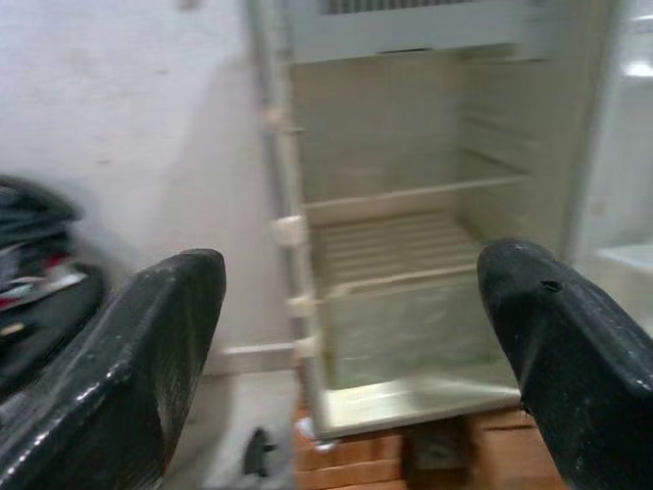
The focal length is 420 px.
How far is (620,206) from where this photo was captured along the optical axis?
503mm

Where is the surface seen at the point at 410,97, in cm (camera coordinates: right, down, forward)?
(16.3, -30.4, 84.9)

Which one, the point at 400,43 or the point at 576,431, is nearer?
the point at 576,431

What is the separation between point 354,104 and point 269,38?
0.389 meters

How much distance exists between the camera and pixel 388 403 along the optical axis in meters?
0.806

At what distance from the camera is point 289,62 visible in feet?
1.655

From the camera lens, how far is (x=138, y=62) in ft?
2.900

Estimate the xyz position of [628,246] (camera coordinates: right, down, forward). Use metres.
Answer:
(0.378, 0.000, 0.527)

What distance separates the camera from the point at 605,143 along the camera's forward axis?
1.538 ft

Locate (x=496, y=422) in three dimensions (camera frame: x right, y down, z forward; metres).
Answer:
(0.323, 0.344, 0.810)

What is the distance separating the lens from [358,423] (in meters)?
0.778

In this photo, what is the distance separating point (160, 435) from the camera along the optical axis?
0.224 ft

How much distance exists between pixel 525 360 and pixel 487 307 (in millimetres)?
18

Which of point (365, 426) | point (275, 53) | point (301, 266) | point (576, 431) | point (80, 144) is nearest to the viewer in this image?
point (576, 431)

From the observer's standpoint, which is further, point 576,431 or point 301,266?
point 301,266

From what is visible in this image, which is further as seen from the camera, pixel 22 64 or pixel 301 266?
pixel 22 64

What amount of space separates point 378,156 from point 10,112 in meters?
0.812

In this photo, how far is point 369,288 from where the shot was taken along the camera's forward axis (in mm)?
746

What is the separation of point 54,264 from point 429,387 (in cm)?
80.4

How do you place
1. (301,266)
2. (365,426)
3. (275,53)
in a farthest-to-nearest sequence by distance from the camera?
(365,426) → (301,266) → (275,53)

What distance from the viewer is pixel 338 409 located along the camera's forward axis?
2.619 ft

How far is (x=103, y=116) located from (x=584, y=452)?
3.500 ft

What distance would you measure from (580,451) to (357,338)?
74.8 cm
